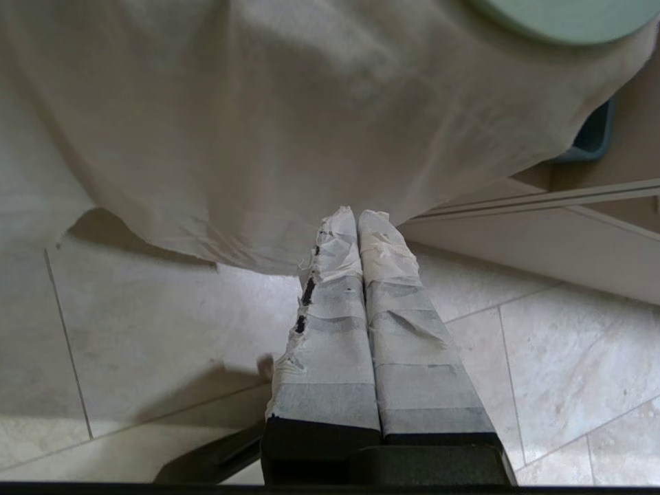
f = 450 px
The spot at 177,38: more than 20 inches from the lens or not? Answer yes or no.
No.
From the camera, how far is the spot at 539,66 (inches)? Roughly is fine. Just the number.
9
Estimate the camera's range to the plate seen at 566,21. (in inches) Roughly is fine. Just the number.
9
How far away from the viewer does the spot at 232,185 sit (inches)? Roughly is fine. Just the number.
12
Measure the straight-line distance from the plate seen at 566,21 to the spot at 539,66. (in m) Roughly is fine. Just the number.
0.02
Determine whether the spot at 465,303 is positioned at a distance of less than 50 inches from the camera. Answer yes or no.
Yes.
